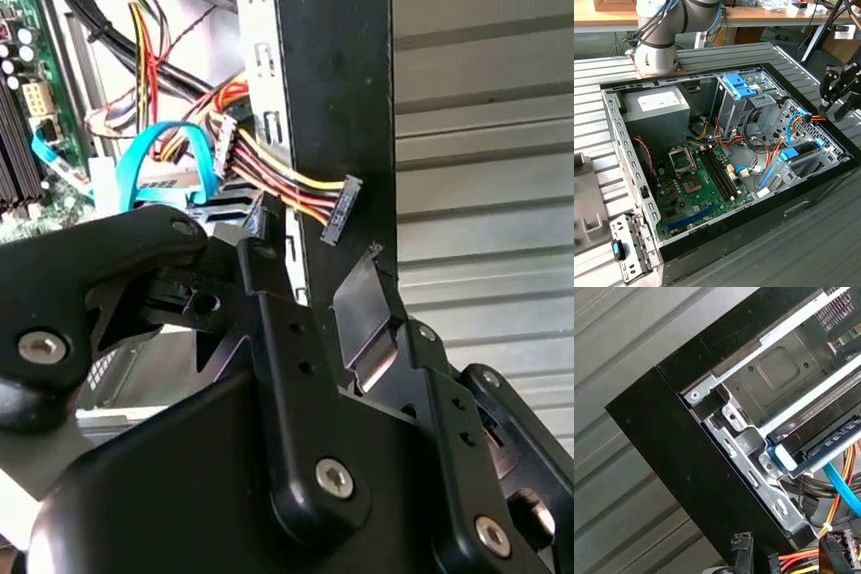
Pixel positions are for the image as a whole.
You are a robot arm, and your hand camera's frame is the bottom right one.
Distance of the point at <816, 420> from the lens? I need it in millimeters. about 196 millimeters
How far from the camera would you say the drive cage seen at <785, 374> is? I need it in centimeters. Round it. about 34 centimeters
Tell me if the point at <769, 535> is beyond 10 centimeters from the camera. yes
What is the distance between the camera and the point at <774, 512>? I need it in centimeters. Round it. about 19 centimeters
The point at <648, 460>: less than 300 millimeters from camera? yes
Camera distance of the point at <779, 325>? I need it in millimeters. about 180 millimeters
